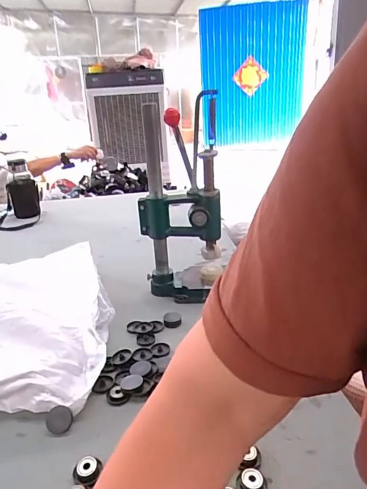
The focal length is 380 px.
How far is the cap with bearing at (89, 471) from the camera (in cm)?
42.1
